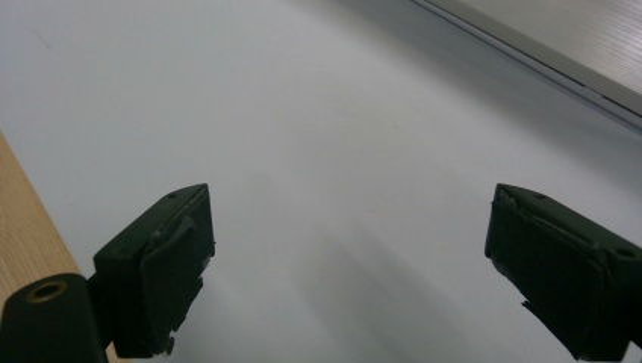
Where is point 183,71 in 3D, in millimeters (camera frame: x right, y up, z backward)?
(-82, 66, -198)

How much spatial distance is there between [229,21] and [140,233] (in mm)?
196

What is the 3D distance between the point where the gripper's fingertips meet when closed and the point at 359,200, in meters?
0.045

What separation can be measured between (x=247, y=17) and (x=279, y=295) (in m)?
0.184

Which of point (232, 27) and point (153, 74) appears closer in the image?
point (153, 74)

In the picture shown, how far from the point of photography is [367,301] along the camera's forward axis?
0.134 meters

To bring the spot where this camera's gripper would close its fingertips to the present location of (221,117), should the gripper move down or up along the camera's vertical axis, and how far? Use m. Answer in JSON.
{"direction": "up", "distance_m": 0.042}

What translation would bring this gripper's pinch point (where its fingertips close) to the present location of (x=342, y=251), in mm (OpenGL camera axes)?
(1, -24, -32)

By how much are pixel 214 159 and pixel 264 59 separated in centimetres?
7.6

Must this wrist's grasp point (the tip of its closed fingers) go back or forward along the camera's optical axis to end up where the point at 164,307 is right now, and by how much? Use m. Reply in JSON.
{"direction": "back", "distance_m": 0.045}

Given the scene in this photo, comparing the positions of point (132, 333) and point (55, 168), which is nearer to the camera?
point (132, 333)

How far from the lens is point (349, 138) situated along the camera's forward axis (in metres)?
0.174

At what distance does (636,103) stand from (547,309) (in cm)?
16.3

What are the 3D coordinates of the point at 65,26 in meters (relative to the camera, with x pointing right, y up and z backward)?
(-0.169, 0.103, -0.217)

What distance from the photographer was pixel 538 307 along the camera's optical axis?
7.5 cm

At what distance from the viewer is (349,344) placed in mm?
127

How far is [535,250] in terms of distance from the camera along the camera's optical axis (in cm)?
7.5

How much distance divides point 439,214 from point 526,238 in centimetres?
7.6

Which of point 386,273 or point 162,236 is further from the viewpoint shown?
point 386,273

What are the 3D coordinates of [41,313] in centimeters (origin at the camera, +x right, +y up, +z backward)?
(-4.5, -2.1, -5.3)

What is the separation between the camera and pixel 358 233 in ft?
0.487

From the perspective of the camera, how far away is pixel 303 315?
5.19 inches

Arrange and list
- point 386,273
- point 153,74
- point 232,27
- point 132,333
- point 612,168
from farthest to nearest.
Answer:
point 232,27, point 153,74, point 612,168, point 386,273, point 132,333

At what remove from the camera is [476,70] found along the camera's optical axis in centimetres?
19.8

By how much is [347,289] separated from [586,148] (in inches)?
5.72

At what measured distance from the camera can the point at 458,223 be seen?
5.93 inches

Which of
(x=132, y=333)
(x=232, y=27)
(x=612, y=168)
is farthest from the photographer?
(x=232, y=27)
